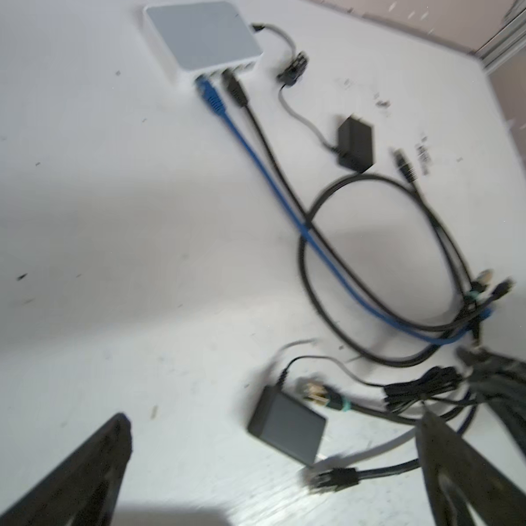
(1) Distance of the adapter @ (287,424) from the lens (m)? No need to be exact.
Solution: around 0.21 m
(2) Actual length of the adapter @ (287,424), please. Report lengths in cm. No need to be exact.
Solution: around 5 cm
